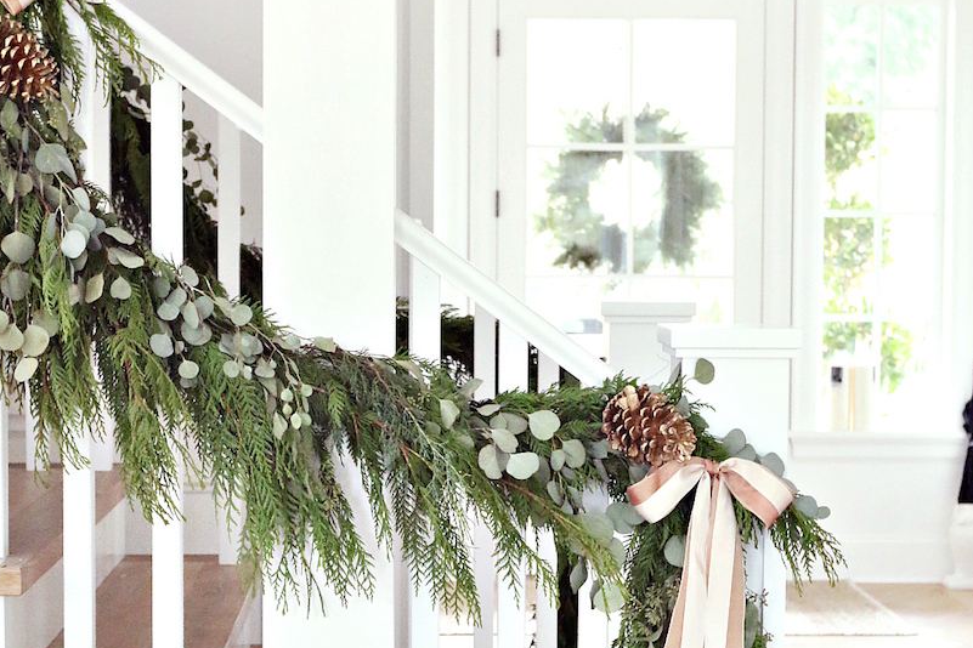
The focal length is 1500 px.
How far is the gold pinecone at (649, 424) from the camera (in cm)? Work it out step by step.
Opposite edges: (602, 428), (693, 428)
Actual span: about 11.0 cm
Span in pixels = 693 - 602 = 91 px
Depth = focal length * actual span / span in pixels = 1500 * 11.0 / 91 = 181.3 cm
